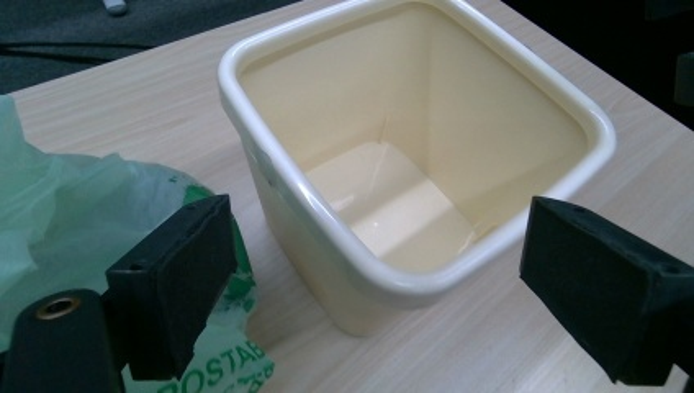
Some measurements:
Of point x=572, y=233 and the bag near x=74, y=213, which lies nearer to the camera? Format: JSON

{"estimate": "point x=572, y=233"}

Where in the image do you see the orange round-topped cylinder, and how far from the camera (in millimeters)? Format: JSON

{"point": null, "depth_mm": null}

